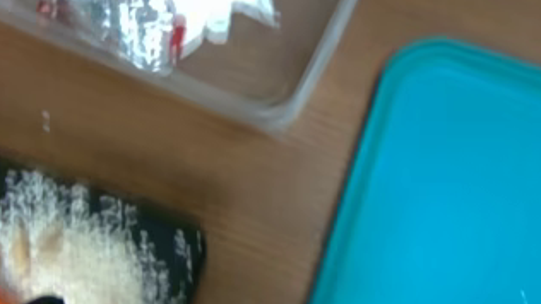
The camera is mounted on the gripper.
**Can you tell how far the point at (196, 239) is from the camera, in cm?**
41.9

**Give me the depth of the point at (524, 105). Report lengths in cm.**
42.2

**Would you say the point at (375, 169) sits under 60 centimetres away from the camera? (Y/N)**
Y

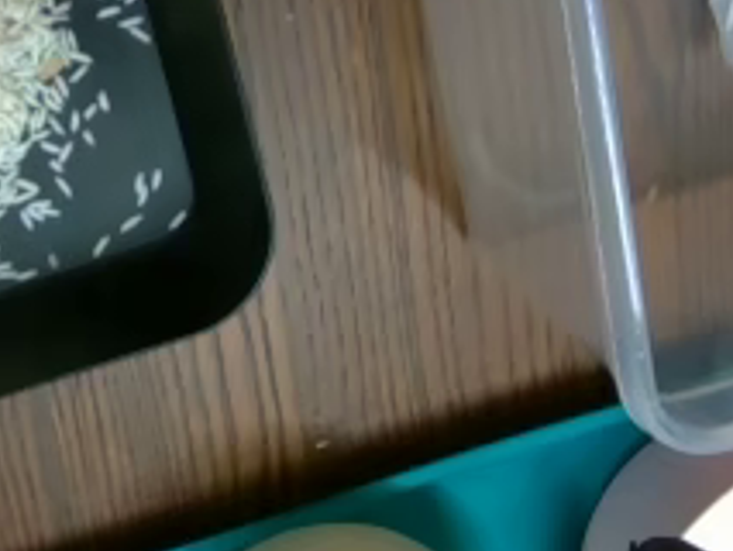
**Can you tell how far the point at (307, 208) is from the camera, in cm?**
31.8

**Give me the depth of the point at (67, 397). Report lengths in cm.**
31.1

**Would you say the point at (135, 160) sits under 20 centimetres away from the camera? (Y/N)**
N

